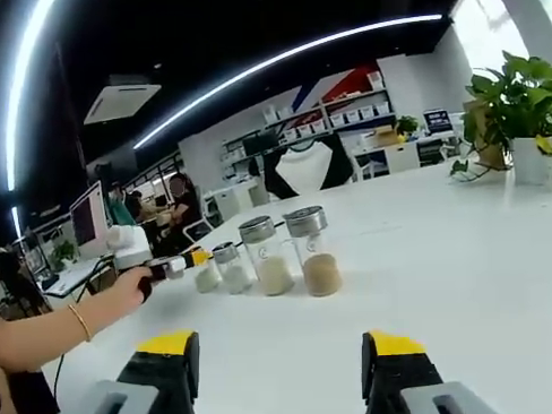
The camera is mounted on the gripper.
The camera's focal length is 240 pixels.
The estimated length of the seasoning bottle at (x=258, y=234) is 12.8 cm.
From the lens, the seasoning bottle at (x=258, y=234) is about 35.1 cm away.
The real width of the seasoning bottle at (x=258, y=234) is roughly 4.6 cm.
